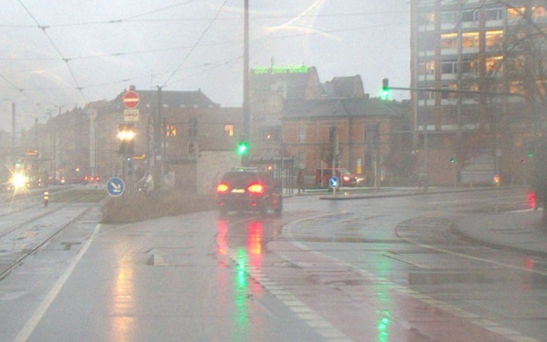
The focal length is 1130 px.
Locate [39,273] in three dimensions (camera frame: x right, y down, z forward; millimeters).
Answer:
(-7647, 3176, 36344)

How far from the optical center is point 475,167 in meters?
23.6

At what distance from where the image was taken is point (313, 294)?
15250 millimetres

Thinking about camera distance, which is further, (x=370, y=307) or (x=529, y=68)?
(x=529, y=68)

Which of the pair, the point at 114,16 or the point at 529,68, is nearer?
the point at 529,68

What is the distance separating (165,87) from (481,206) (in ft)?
52.0

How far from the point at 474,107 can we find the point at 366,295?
9264 millimetres

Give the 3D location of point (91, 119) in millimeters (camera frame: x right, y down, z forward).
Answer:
(-5999, -1644, 36830)

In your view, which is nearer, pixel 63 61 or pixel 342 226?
pixel 63 61

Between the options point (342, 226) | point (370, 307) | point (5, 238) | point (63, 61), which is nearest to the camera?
point (370, 307)

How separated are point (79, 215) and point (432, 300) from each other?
23.5 m

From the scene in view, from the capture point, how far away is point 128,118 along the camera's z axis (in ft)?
135

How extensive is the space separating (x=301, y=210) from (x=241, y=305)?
91.1 ft

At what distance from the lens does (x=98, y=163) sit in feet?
120

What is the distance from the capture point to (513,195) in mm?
23568

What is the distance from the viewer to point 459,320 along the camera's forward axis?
41.2ft

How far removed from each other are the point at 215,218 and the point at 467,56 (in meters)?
15.4

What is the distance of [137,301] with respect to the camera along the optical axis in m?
36.7

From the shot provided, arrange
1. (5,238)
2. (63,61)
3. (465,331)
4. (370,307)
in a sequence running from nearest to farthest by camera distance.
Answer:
(465,331)
(370,307)
(5,238)
(63,61)

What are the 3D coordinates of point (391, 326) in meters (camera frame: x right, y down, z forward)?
(1.23, 1.55, 11.92)

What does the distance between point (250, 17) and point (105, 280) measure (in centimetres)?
1091

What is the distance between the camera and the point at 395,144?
64053mm

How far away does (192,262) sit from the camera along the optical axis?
37.0m
